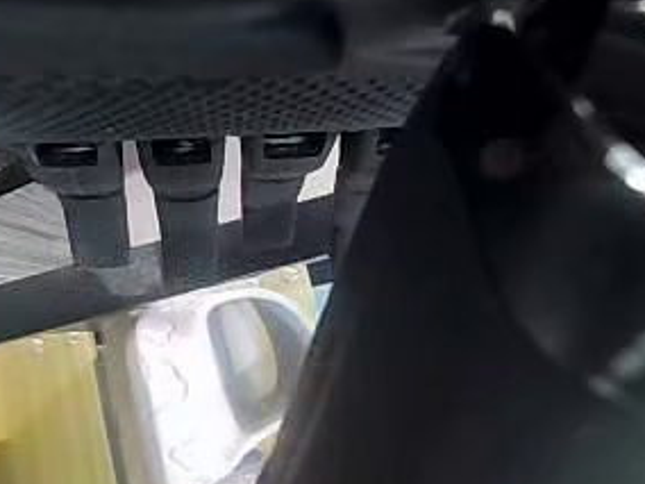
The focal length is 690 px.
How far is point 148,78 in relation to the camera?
68 mm

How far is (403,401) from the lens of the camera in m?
0.067

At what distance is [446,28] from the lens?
0.064 metres

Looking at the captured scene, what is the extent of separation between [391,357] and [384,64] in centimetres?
2.9

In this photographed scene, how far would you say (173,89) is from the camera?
72 millimetres

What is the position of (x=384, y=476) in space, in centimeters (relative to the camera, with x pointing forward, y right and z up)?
(7.1, 0.6, -2.3)

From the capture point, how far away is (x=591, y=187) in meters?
0.054

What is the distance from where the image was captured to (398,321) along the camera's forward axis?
0.218 feet

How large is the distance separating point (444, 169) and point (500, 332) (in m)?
0.014

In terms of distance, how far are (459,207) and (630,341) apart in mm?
16

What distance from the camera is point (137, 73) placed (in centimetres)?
6.7

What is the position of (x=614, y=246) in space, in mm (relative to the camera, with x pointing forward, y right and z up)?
(54, 21, 0)

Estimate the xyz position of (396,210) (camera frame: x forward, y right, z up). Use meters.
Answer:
(0.066, 0.007, 0.003)

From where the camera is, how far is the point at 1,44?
59mm

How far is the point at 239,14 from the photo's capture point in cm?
6.0
